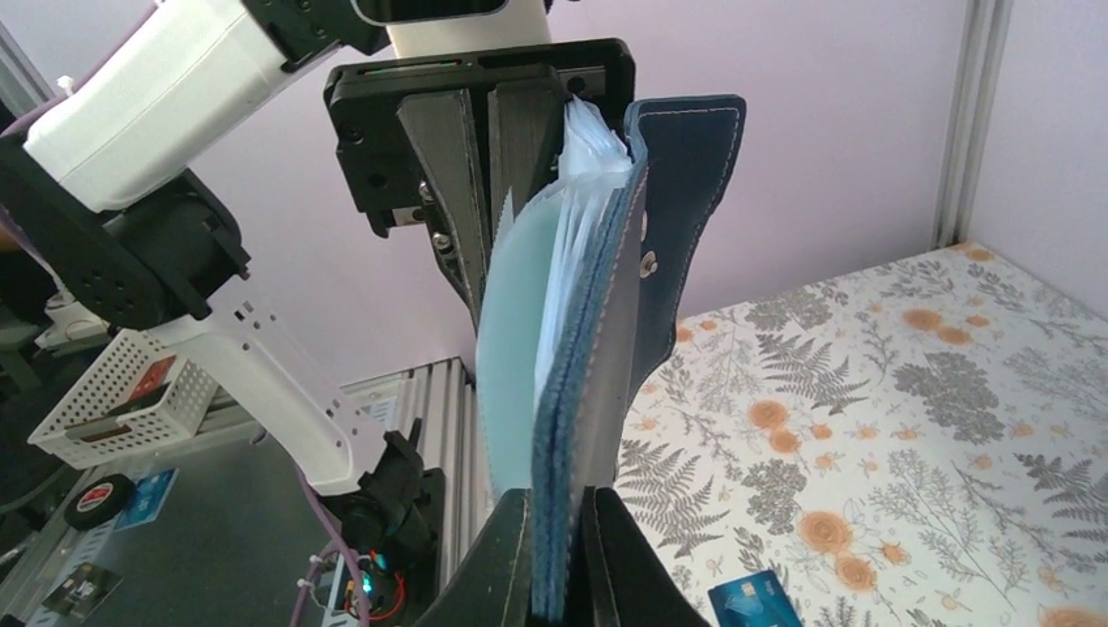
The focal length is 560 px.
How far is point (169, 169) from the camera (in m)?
0.313
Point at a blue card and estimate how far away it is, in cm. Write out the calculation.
Location: (758, 601)
Opposite edges: (710, 598), (788, 598)
Size in the image = 788 - 710 = 78 px
Real size ≈ 6.3 cm
Distance from the camera = focal length · real size / size in the image = 560 · 6.3 / 78 = 45.2 cm
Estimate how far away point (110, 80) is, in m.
0.277
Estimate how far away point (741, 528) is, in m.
0.519
